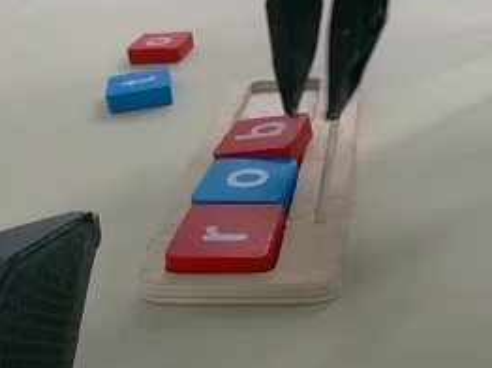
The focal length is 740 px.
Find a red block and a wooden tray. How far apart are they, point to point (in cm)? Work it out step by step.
Red block: at (218, 239), depth: about 24.1 cm
Wooden tray: at (307, 276), depth: about 22.6 cm
Difference across the image: about 3.0 cm
Depth difference = 24.1 - 22.6 = 1.5 cm
Total distance = sqrt(difference across the image^2 + depth difference^2) = sqrt(3.0^2 + 1.5^2) = 3.4 cm
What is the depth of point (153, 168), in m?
0.315
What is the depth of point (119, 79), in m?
0.380
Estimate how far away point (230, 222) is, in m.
0.249
